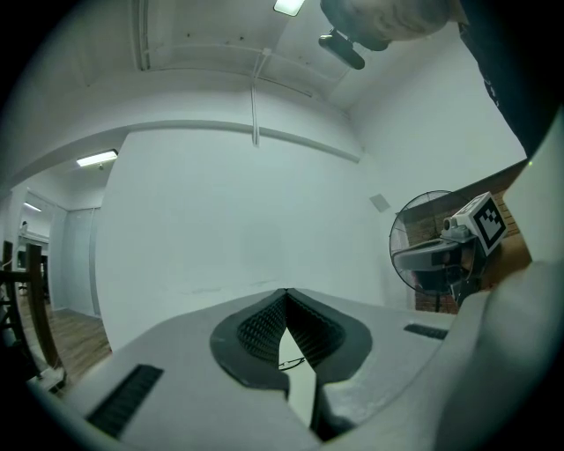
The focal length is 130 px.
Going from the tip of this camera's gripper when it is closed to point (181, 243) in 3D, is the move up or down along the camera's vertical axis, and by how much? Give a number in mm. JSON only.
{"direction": "down", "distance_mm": 50}

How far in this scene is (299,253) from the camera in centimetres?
83.2

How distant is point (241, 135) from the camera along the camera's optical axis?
0.891 m

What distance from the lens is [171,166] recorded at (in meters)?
0.642

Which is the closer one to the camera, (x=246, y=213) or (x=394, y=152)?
(x=246, y=213)

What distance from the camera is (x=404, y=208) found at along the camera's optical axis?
0.828 meters

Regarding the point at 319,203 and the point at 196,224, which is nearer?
the point at 196,224

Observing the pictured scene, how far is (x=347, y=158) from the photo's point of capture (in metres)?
1.362

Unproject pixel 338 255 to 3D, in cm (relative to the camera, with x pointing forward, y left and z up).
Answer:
(95.5, -42.8, -24.6)

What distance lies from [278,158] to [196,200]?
2.162ft

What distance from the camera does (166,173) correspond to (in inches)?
24.47

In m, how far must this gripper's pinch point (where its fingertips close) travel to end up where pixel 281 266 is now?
0.688

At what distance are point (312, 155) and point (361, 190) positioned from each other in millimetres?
673

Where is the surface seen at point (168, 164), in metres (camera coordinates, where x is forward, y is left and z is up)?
(0.637, 0.709, 0.371)

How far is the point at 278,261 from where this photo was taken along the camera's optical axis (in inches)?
30.25

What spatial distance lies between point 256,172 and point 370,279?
4.357ft

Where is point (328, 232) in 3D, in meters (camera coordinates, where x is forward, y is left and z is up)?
(0.967, -0.342, -0.069)

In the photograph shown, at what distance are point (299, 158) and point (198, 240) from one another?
95.3 cm

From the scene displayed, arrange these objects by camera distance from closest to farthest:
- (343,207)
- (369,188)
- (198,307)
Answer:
(198,307) → (343,207) → (369,188)

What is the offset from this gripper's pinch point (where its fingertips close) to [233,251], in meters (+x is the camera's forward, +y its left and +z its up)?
(0.578, 0.272, -0.097)

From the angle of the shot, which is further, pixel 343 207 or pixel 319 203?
pixel 343 207

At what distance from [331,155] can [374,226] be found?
88.0 centimetres

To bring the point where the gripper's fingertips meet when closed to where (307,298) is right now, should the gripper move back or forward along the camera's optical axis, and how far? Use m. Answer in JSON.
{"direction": "back", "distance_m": 0.018}

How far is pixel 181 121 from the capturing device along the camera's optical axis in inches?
26.16

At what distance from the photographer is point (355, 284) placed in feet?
3.142

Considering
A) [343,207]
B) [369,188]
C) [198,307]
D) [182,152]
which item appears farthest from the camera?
[369,188]

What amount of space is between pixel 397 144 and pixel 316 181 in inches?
44.83
